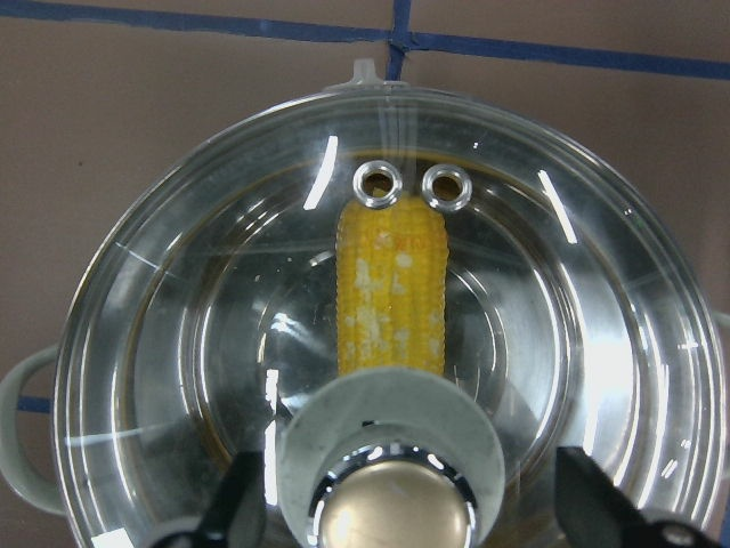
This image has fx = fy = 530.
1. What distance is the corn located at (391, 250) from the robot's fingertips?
About 9cm straight-line.
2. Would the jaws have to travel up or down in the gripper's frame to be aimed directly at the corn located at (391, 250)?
It's up in the gripper's frame.
